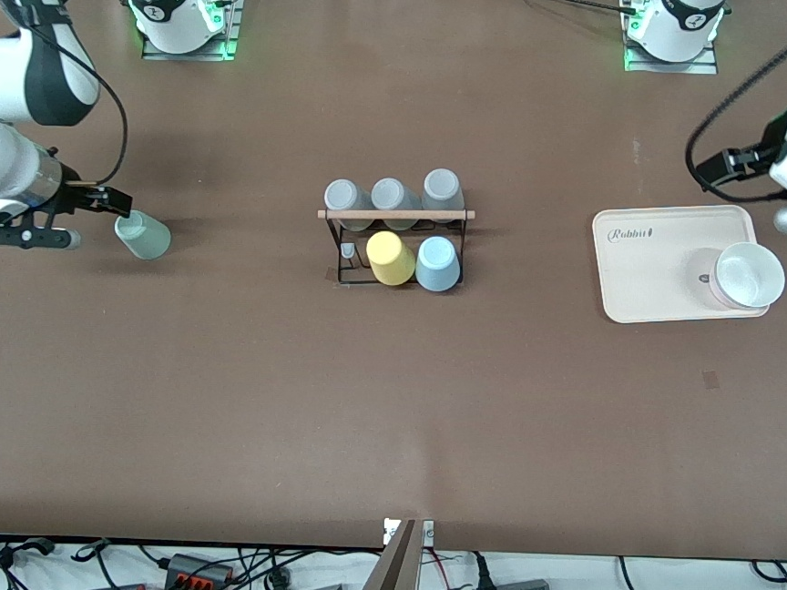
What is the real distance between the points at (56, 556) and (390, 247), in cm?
73.9
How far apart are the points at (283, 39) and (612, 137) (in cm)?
72.6
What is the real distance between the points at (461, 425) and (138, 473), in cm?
54.8
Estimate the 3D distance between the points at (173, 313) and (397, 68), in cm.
66.3
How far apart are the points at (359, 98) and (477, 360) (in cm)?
58.9
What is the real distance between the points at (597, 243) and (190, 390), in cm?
78.9
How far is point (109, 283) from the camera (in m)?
1.112
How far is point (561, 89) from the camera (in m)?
1.240
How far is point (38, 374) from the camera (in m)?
1.054
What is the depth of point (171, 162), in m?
1.192
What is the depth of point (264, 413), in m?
1.031
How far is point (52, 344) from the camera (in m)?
1.067
